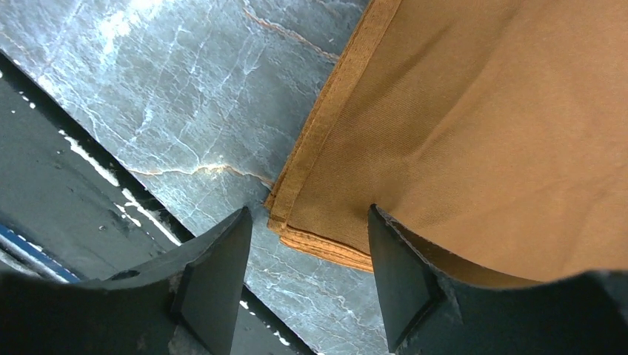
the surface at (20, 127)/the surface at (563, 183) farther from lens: the surface at (563, 183)
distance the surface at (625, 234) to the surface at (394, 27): 17.0 centimetres
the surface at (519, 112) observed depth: 13.4 centimetres
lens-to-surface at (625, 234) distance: 16.9 centimetres
